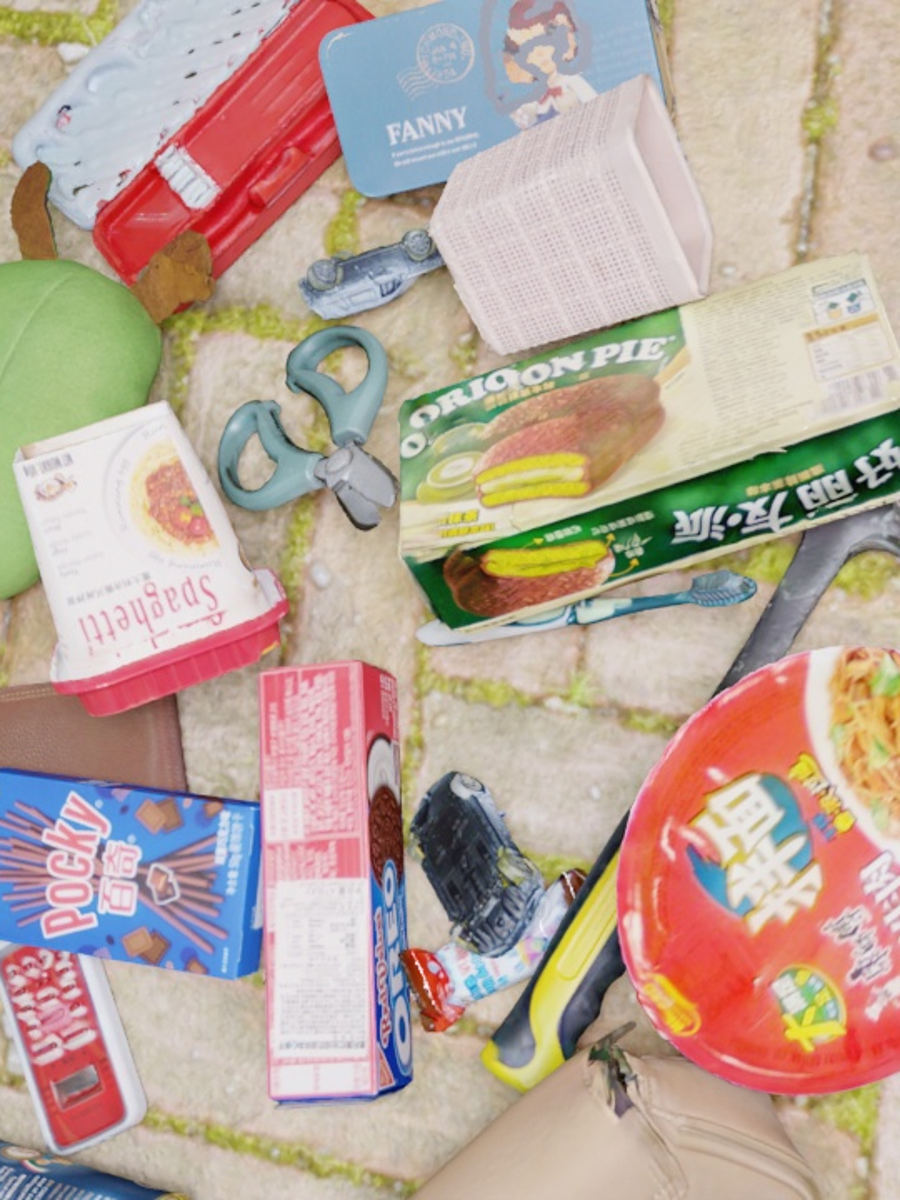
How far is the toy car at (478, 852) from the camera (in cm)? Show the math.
Opposite edges: (427, 792), (520, 939)
Physical span: about 8.3 cm
Span in pixels = sqrt((520 - 427)^2 + (939 - 792)^2) = 174 px
Focal length: about 1530 px
Depth = focal length * physical span / span in pixels = 1530 * 8.3 / 174 = 73.0 cm
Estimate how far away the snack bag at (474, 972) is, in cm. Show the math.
Opposite edges: (402, 963), (585, 873)
Physical span: about 9.7 cm
Span in pixels = sqrt((585 - 402)^2 + (963 - 873)^2) = 204 px
Depth = focal length * physical span / span in pixels = 1530 * 9.7 / 204 = 72.7 cm
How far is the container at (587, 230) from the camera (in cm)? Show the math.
Opposite edges: (454, 286), (693, 176)
Physical span: about 12.7 cm
Span in pixels = sqrt((693 - 454)^2 + (286 - 176)^2) = 263 px
Depth = focal length * physical span / span in pixels = 1530 * 12.7 / 263 = 73.9 cm
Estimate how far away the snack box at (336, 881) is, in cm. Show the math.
Opposite edges: (322, 663), (342, 1102)
Physical span: about 21.4 cm
Span in pixels = sqrt((342 - 322)^2 + (1102 - 663)^2) = 439 px
Depth = focal length * physical span / span in pixels = 1530 * 21.4 / 439 = 74.6 cm
